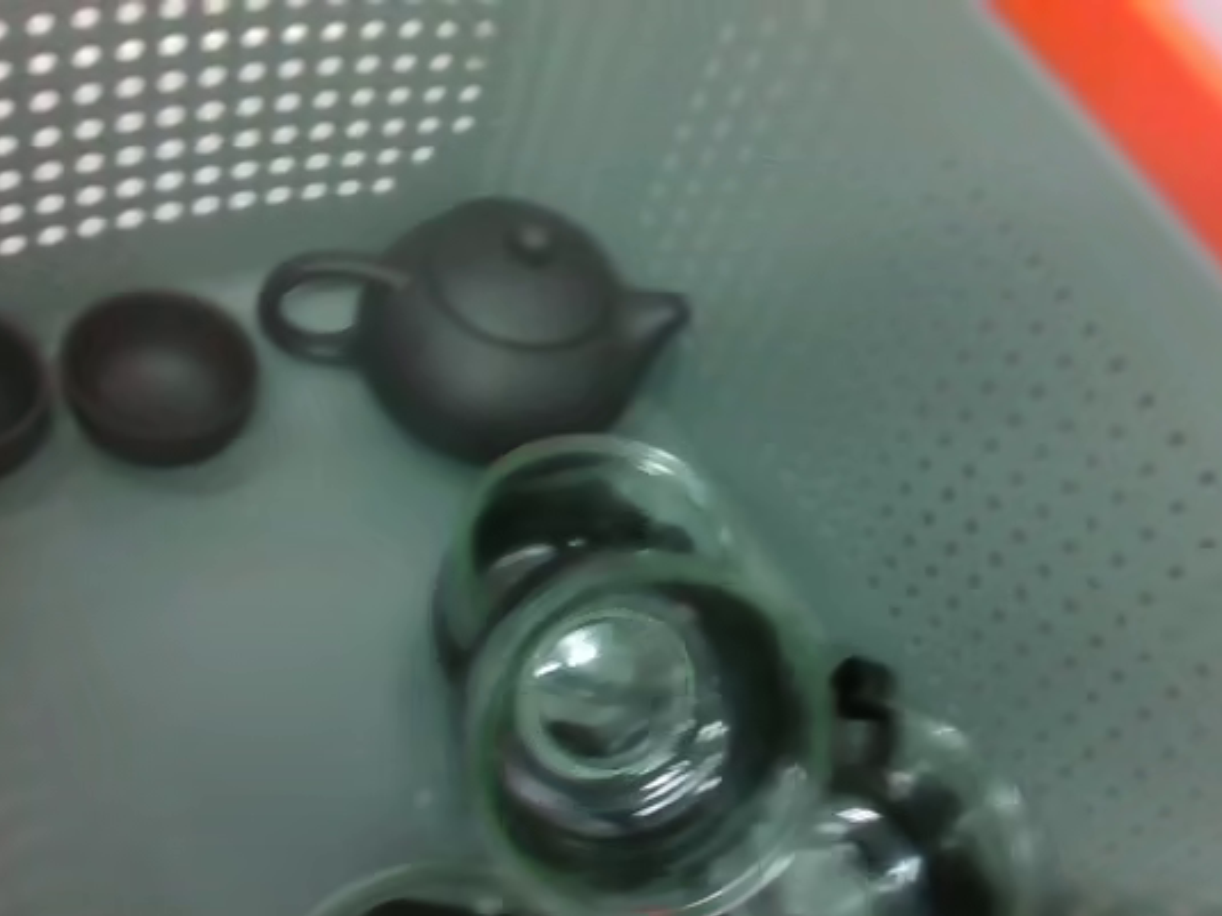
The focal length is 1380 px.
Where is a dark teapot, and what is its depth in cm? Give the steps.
Position in the image: (499, 336)
Edge pixels: (398, 421), (538, 207)
Size in pixels = sqrt((538 - 398)**2 + (421 - 207)**2) = 256 px
Real size ~ 7.0 cm
Distance from the camera = focal length * real size / size in pixels = 1380 * 7.0 / 256 = 37.7 cm
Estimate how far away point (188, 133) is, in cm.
33.6
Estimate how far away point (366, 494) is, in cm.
38.2
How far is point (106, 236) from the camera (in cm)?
34.7
